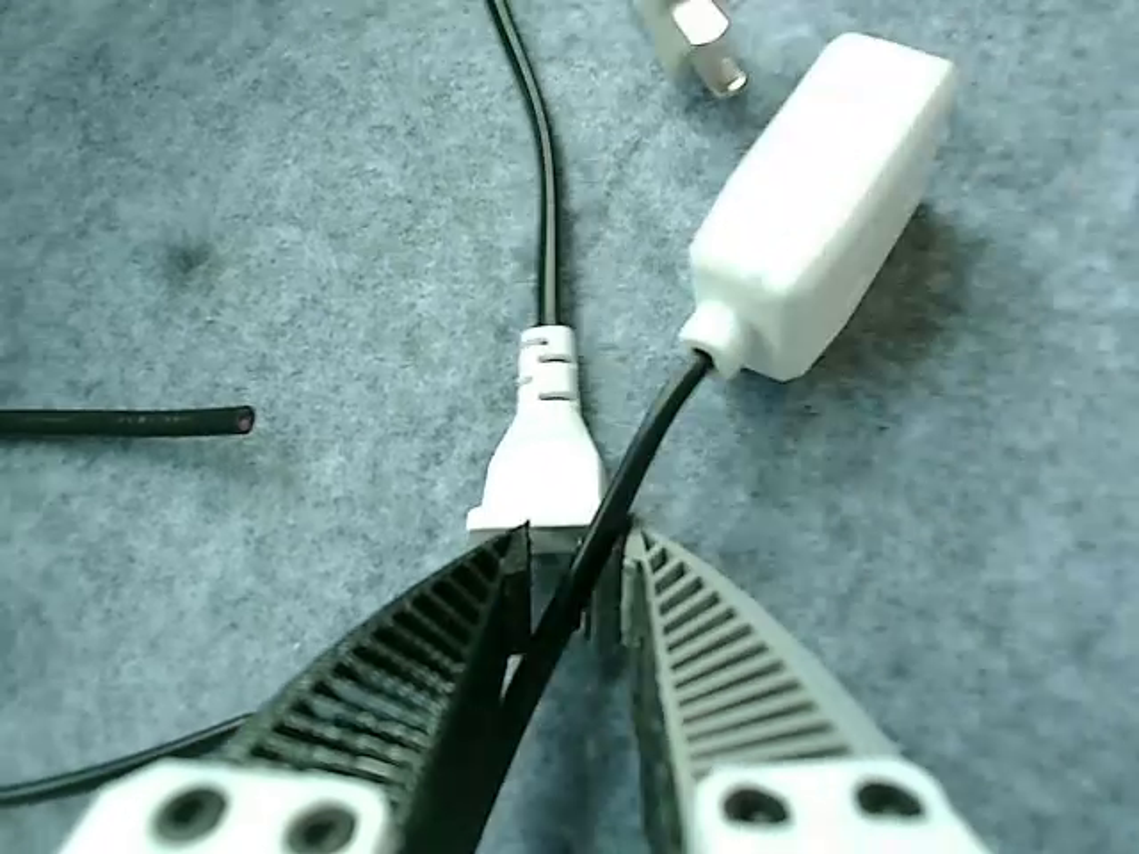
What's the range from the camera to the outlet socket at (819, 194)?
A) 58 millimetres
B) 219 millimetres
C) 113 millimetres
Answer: C
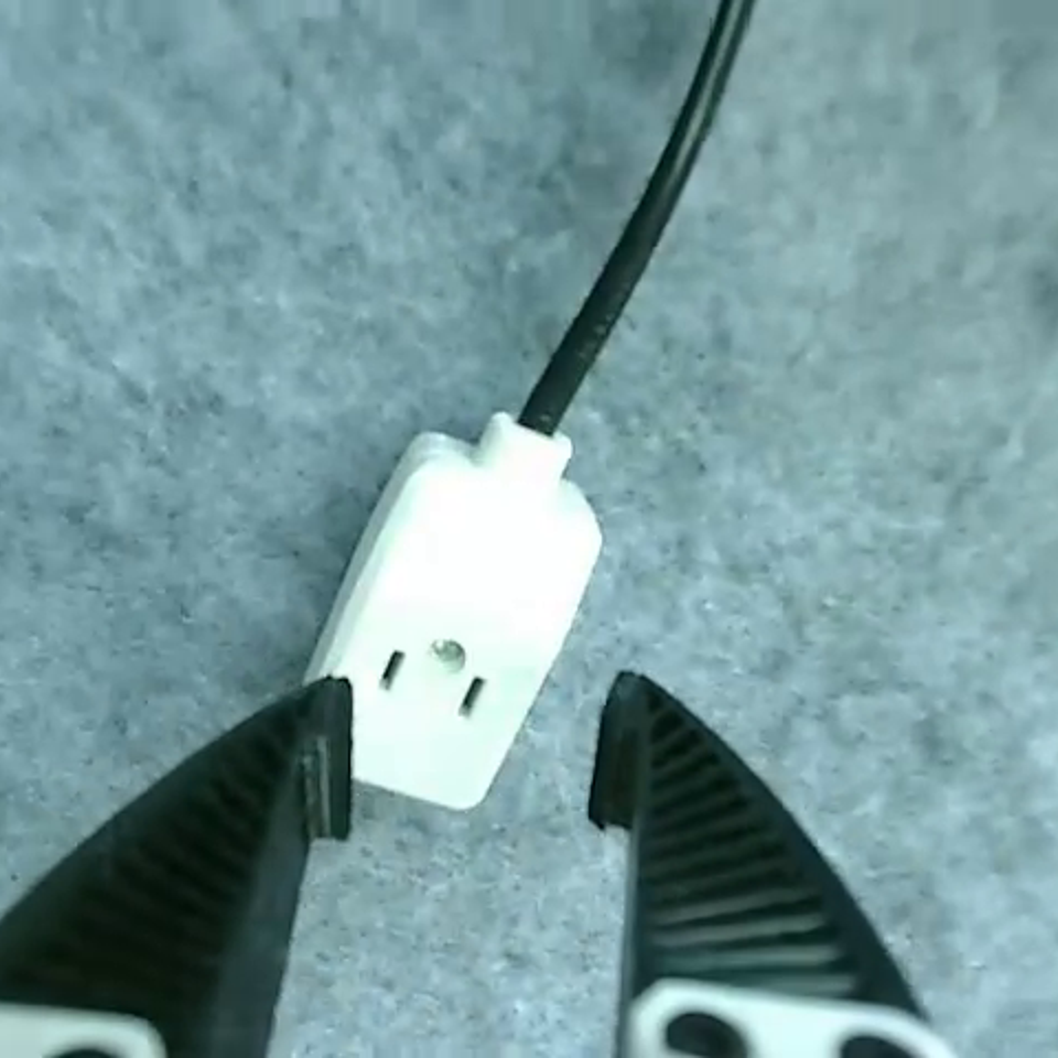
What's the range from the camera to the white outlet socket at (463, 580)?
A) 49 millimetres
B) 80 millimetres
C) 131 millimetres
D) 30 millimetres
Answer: C
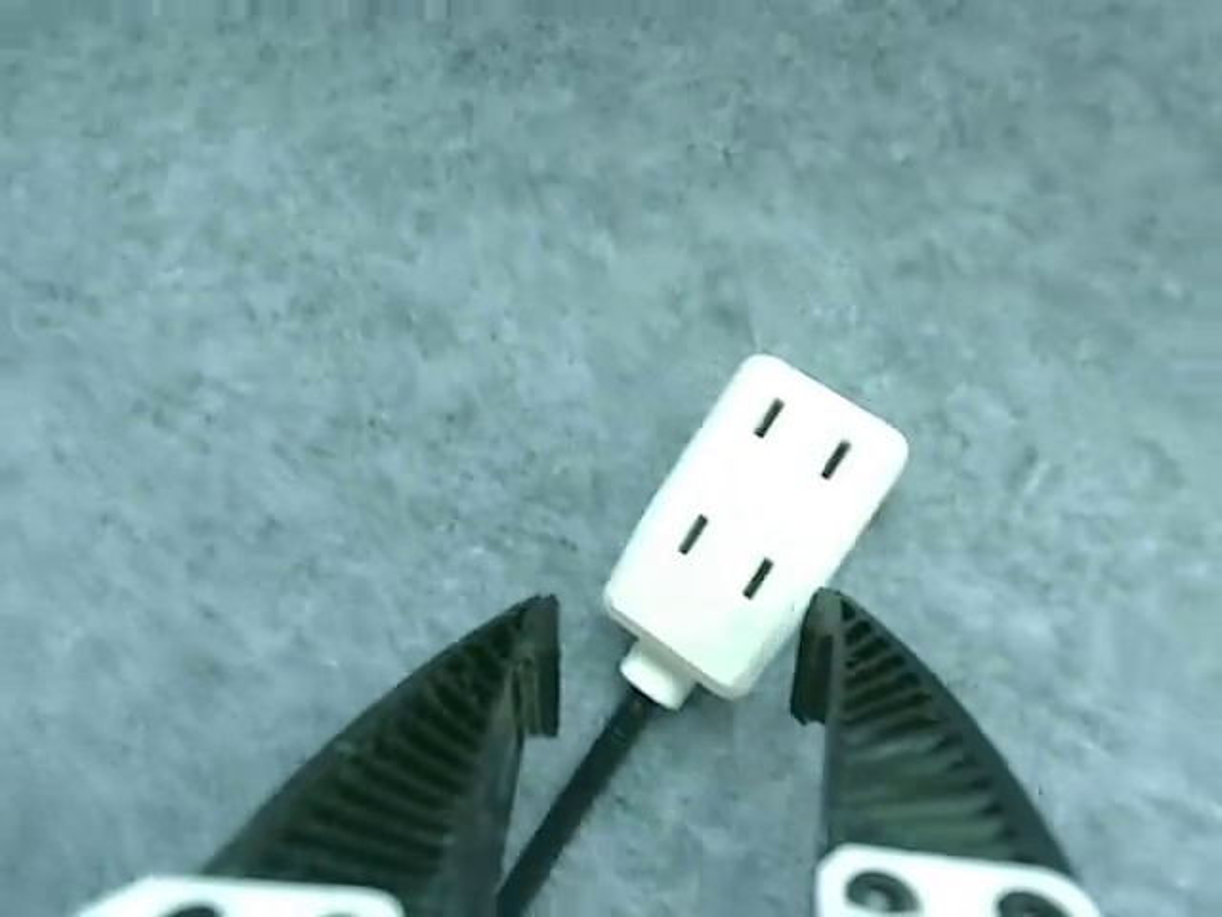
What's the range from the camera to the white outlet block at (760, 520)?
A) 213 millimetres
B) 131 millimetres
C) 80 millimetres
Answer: B
